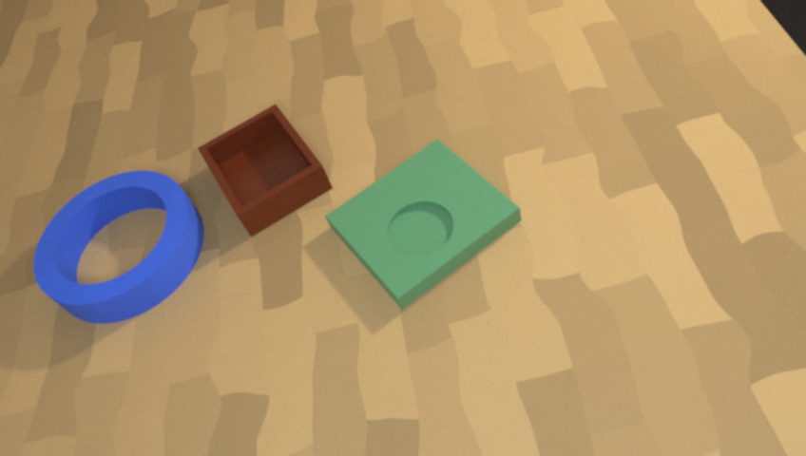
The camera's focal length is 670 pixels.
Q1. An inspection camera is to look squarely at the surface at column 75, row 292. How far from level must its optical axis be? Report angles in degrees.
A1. 90 degrees

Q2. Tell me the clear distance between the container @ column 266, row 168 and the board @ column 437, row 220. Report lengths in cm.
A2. 3 cm

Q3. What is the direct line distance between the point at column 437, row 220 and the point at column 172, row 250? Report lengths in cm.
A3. 16 cm

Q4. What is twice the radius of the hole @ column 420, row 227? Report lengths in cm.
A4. 4 cm

